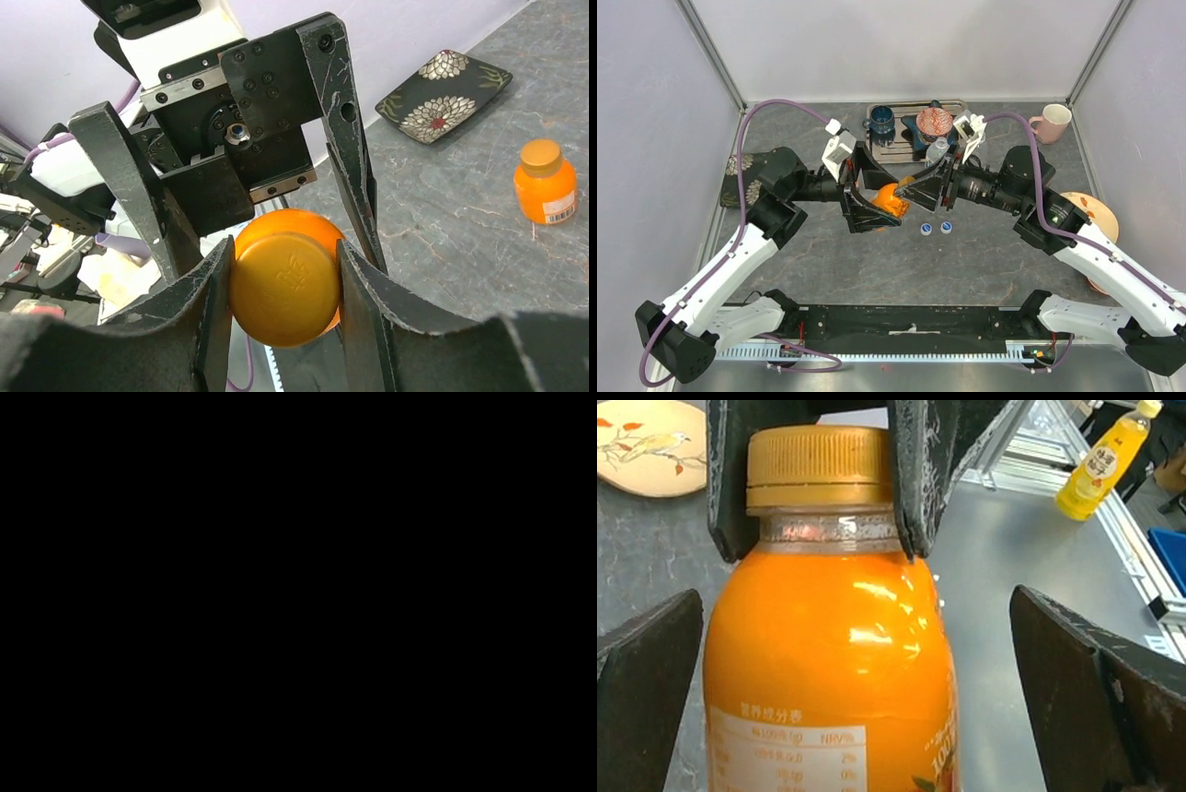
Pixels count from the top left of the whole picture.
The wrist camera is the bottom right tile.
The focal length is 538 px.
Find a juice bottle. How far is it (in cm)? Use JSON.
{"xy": [825, 718], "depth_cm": 10.4}
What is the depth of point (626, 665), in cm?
10.2
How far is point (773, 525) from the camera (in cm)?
12.2
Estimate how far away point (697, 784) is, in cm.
44.3
